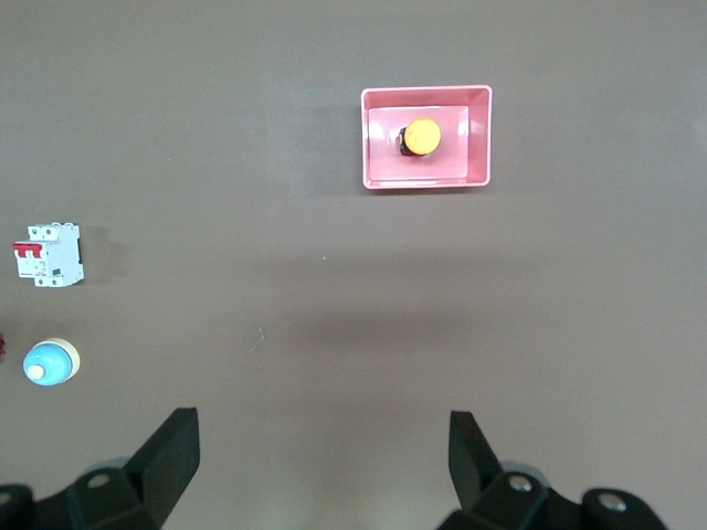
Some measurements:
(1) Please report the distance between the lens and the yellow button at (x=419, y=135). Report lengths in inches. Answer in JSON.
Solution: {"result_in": 18.3}
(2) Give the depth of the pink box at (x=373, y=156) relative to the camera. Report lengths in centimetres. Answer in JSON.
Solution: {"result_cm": 54.8}
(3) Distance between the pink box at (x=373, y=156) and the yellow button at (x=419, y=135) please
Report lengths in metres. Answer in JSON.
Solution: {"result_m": 0.095}
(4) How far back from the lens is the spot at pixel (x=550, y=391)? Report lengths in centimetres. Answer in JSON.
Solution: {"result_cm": 60.8}
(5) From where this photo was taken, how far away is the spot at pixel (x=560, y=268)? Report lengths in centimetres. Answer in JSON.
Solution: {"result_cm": 57.5}
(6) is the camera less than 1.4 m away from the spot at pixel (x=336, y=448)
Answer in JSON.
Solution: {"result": true}
